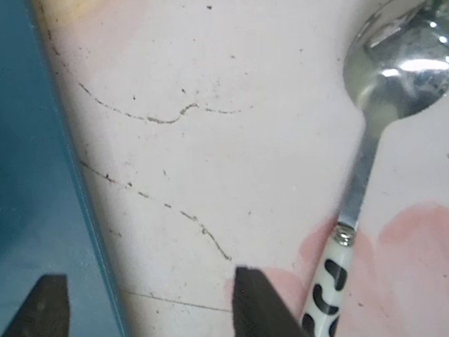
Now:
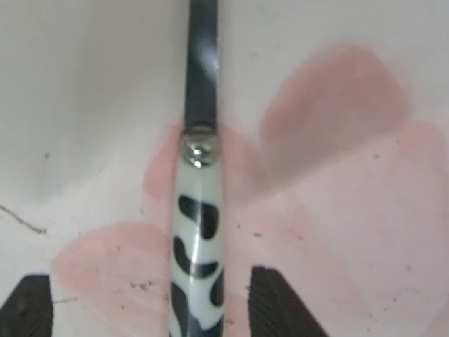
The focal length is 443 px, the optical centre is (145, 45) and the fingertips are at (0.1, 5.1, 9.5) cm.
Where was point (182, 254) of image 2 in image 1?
[319, 296]
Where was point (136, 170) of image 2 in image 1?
[298, 238]
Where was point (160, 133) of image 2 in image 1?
[318, 221]
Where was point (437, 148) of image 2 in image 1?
out of view
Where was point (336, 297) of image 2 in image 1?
out of view
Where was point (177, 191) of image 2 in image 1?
[324, 257]
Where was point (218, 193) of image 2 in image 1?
[348, 266]
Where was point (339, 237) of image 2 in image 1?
[412, 323]
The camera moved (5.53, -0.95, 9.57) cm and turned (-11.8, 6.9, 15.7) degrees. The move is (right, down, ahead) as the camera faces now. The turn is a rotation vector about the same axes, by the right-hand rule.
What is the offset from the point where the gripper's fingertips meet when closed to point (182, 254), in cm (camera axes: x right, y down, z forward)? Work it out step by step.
In image 1: (319, 296)
Lens distortion: small, but non-square pixels can throw off triangulation
Depth ≈ 10.2 cm
Right of the camera ≈ 0.8 cm
Down from the camera ≈ 4.5 cm
From the fingertips = (right, down, depth) - fingertips = (0.8, 4.5, 10.2) - (0.1, 5.1, 9.5) = (0.7, -0.6, 0.7) cm
Is that point where the fingertips would close? maybe
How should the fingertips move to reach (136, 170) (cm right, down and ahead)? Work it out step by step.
In image 1: (298, 238)
Lens distortion: small
With the camera's turn undone = (298, 238) rotated by (11.8, -6.9, -15.7) degrees = (264, 97)
Parallax in x = 264 - 136 = 128 px
Pixels from centre = 264 - 145 = 119 px
Depth = (focal length * move right - pixels from centre * move ahead) / parallax = (443 * 5.53 - 119 * 9.57) / 128 = (2449.79 - 1138.83) / 128 = 1310.96 / 128 = 10.2 cm
Right of the camera ≈ -0.2 cm
Down from the camera ≈ 2.7 cm
From the fingertips = (right, down, depth) - fingertips = (-0.2, 2.7, 10.2) - (0.1, 5.1, 9.5) = (-0.3, -2.4, 0.7) cm
Is that point where the fingertips would close? no
